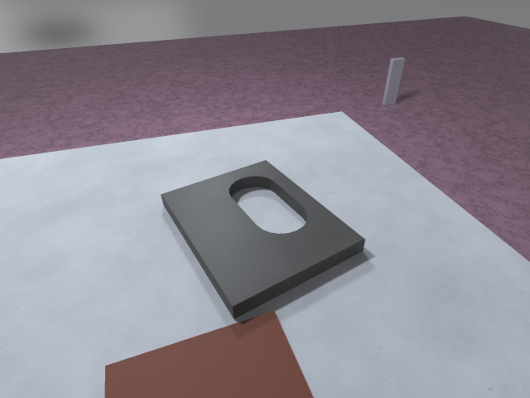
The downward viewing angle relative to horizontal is 36 degrees.
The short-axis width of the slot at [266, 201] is 4.6 cm.
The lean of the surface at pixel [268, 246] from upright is 90 degrees.
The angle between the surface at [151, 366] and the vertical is 90 degrees.
